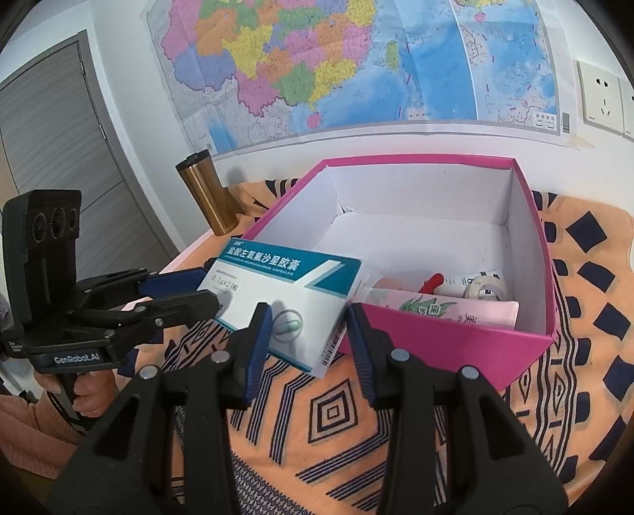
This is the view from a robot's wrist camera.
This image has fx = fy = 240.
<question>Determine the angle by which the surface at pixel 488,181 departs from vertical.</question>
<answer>approximately 5°</answer>
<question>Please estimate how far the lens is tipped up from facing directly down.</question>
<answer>approximately 53°</answer>
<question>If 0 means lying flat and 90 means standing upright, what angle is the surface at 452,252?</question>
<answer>approximately 4°</answer>
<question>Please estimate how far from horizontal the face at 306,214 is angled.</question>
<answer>approximately 90°</answer>
